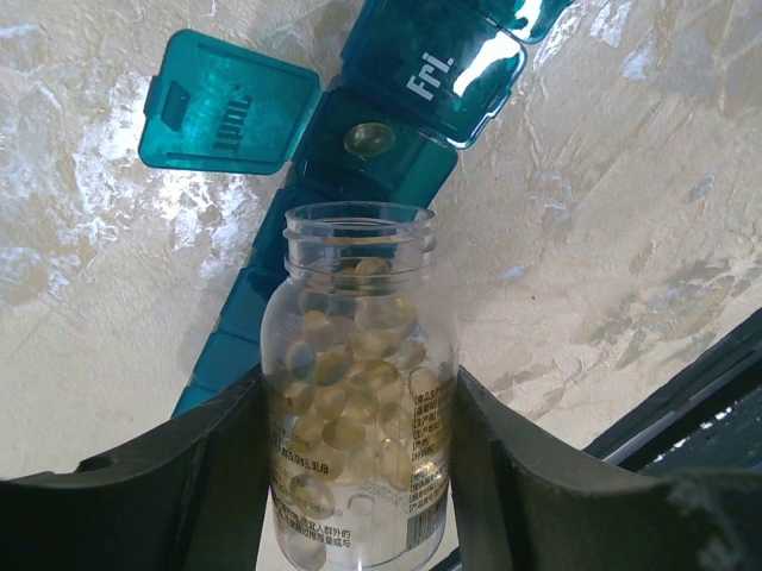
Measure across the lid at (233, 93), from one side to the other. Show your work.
True span ~ 2.7 cm
Edges: (207, 170), (248, 51)
Apparent span = sqrt((248 - 207)**2 + (170 - 51)**2) = 126 px
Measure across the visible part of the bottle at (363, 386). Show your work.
True span ~ 4.5 cm
Edges: (268, 386), (454, 386)
Apparent span = 454 - 268 = 186 px
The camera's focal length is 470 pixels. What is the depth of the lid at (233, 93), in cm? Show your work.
Depth = focal length * true span / apparent span = 470 * 2.7 / 126 = 10.1 cm
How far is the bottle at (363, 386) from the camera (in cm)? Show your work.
Depth = focal length * true span / apparent span = 470 * 4.5 / 186 = 11.4 cm
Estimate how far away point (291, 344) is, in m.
0.107
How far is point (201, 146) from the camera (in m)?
0.099
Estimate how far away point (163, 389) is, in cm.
19.7
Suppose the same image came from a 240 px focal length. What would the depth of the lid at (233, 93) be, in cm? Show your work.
Depth = focal length * true span / apparent span = 240 * 2.7 / 126 = 5.1 cm
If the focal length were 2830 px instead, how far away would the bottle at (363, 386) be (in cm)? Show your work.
Depth = focal length * true span / apparent span = 2830 * 4.5 / 186 = 68.5 cm
